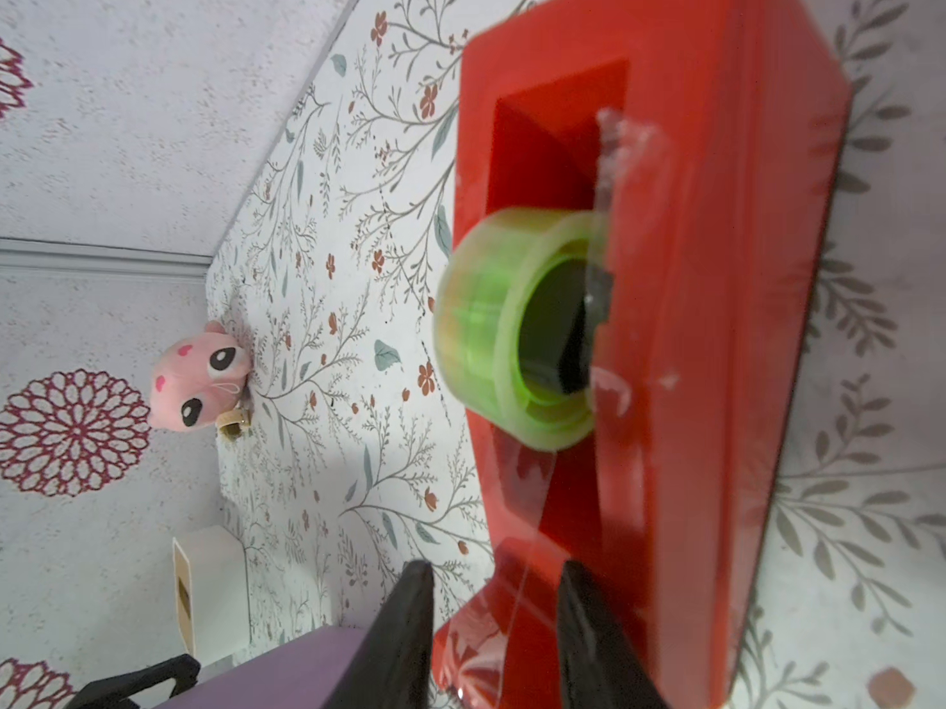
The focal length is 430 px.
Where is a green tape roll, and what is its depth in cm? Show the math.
Position in the image: (517, 327)
Edges: (434, 323), (587, 332)
Apparent size = sqrt((587 - 434)^2 + (332 - 323)^2) = 153 px
True size ≈ 2.7 cm
Depth = focal length * true size / apparent size = 430 * 2.7 / 153 = 7.6 cm
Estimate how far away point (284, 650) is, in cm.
28.1
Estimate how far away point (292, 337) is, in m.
0.389
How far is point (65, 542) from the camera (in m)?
0.602
